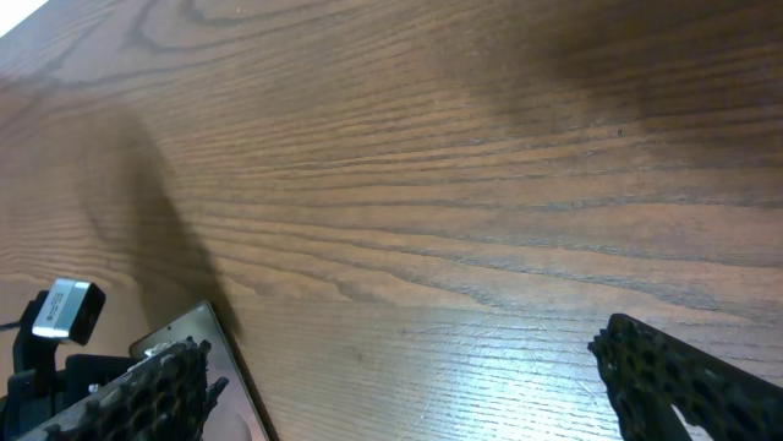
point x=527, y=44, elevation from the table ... 0.0 centimeters
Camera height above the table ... 21.4 centimeters
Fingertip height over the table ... 13.2 centimeters
